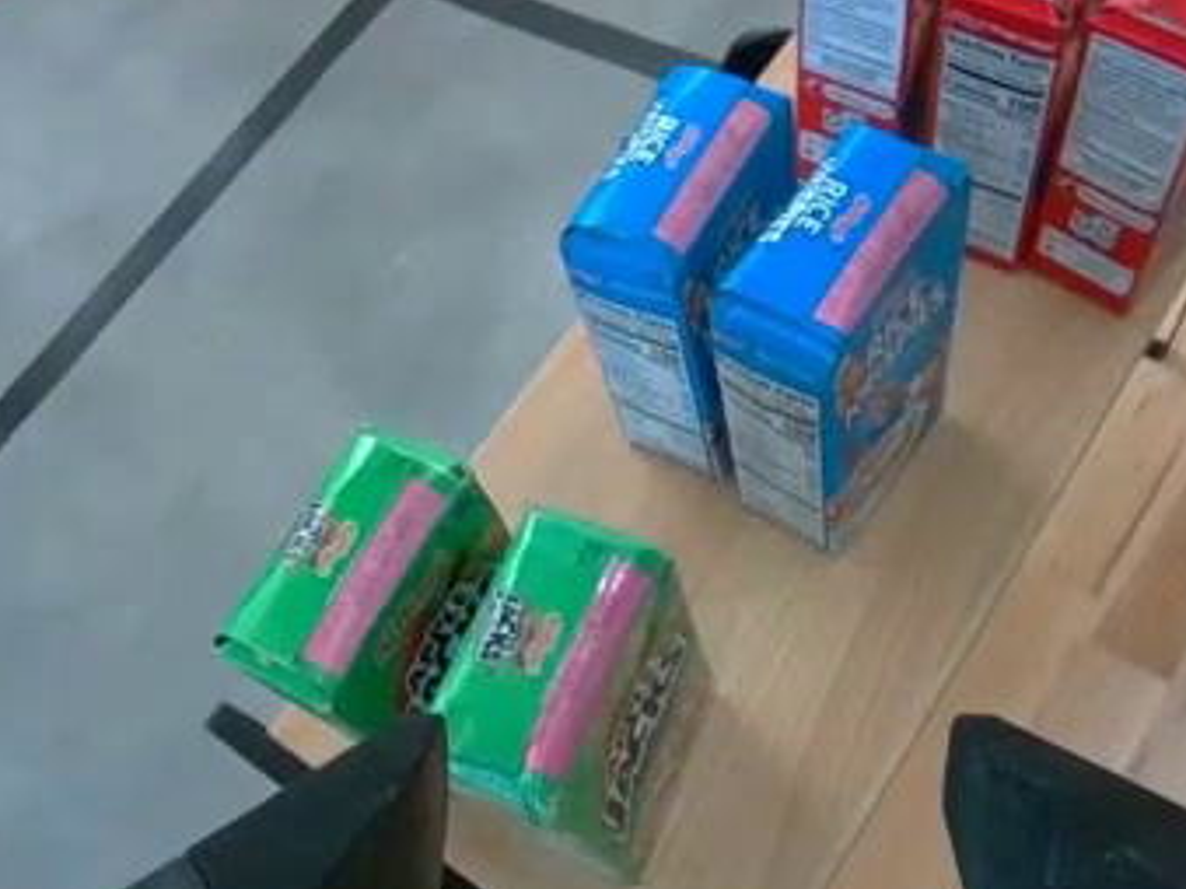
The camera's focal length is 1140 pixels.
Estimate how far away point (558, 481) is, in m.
0.433
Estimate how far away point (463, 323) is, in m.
1.742
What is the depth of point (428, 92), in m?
1.953
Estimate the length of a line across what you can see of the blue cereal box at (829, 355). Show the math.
Physical span ≈ 13.2 cm
Endpoints: (803, 534), (863, 128)
Span in pixels = √((863 - 803)² + (534 - 128)²) = 410 px
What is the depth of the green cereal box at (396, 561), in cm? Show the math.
Physical span ≈ 7.5 cm
Endpoints: (298, 704), (463, 465)
Span in pixels = √((463 - 298)² + (704 - 465)²) = 290 px
Depth = focal length × physical span / span in pixels = 1140 × 7.5 / 290 = 29.5 cm
